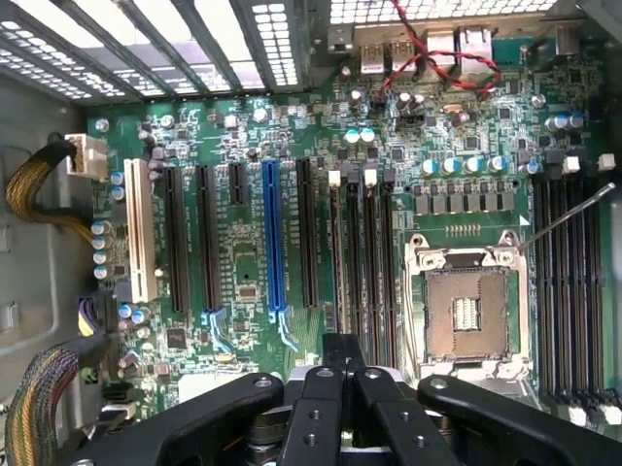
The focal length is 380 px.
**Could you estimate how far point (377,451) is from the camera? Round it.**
3 in

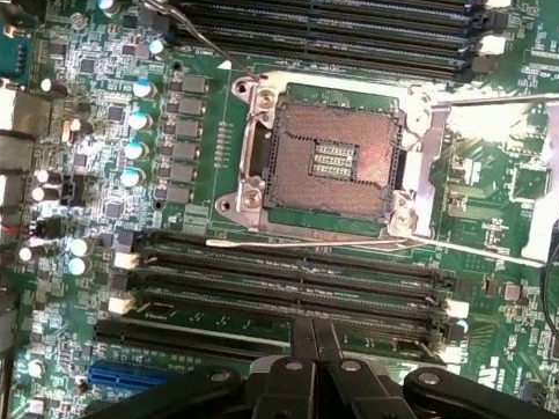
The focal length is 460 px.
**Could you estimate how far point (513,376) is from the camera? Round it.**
9 in

